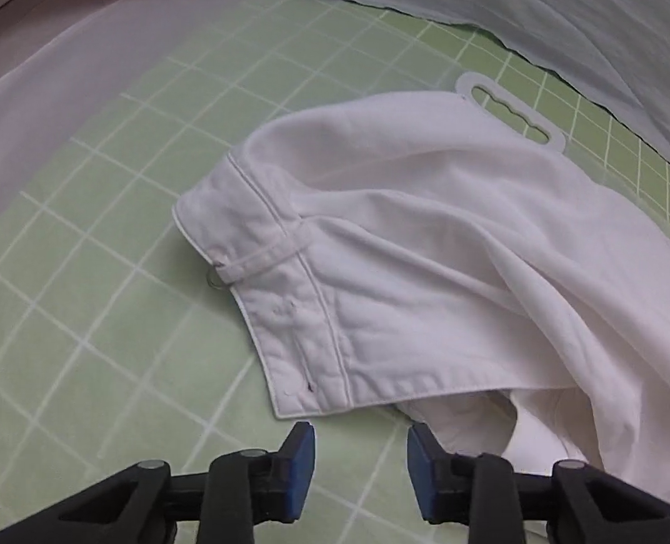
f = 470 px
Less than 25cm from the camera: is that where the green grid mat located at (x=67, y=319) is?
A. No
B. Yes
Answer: B.
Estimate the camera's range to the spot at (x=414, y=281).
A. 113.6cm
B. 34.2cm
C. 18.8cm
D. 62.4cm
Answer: C.
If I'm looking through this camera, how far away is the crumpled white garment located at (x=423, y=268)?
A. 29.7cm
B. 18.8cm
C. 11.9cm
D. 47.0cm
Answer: B.
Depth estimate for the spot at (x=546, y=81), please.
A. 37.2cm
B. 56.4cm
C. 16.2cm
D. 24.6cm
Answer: A.
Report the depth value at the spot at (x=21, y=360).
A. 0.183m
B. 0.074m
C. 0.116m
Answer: A.
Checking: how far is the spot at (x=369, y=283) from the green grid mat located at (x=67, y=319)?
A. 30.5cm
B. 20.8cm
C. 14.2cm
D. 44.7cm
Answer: C.
